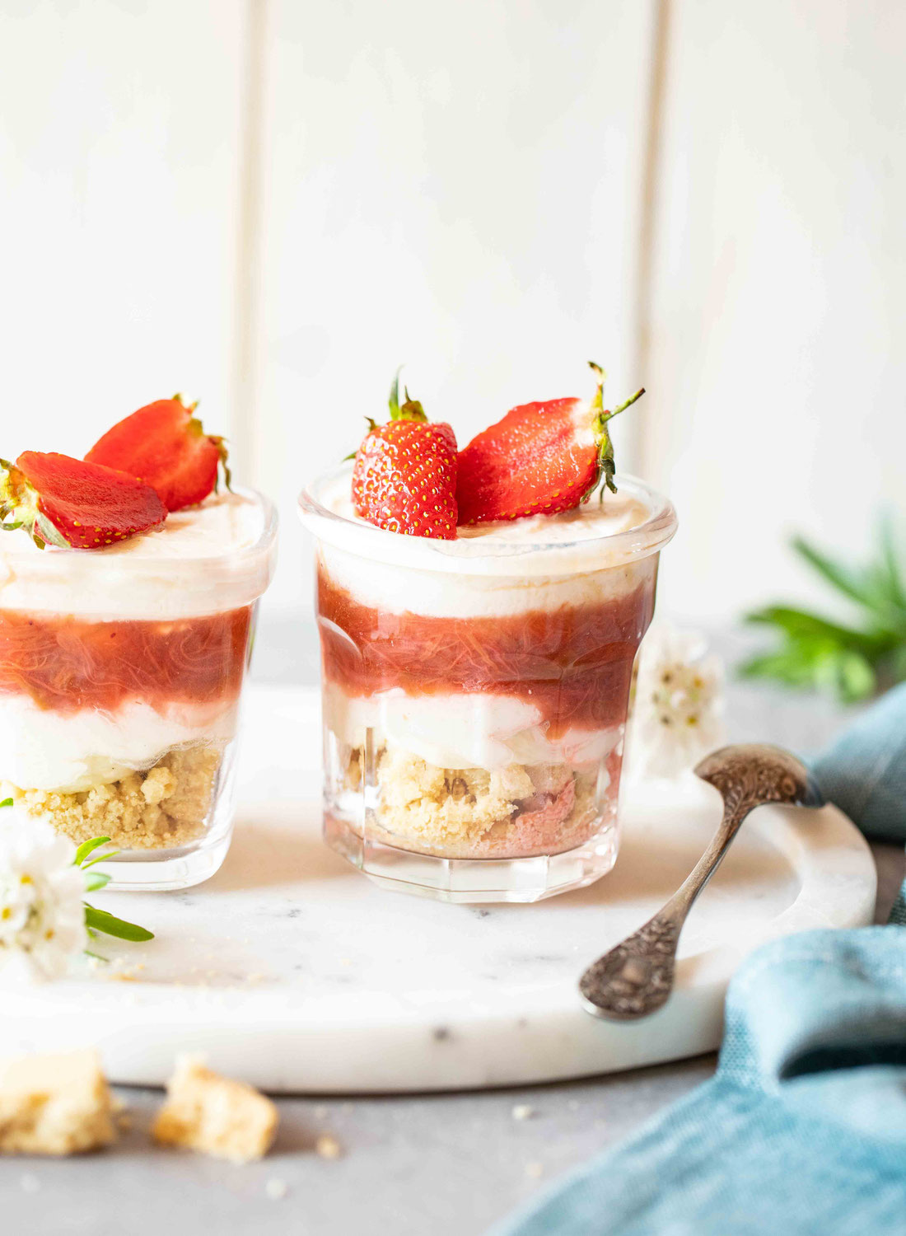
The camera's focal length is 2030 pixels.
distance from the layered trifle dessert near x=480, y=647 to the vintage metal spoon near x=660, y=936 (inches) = 3
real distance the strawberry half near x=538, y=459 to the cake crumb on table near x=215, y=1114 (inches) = 7
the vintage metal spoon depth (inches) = 17
